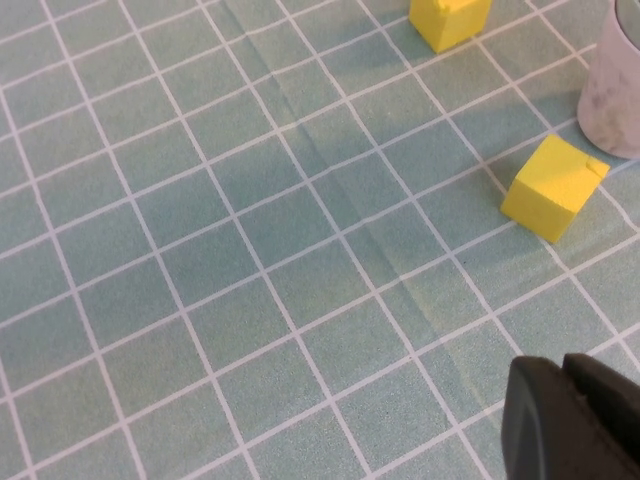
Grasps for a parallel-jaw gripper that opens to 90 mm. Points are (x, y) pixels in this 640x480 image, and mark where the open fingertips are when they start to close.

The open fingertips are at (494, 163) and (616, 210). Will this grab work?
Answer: Yes

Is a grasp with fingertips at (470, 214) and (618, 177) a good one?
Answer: Yes

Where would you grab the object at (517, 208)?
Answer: [[501, 171], [594, 228]]

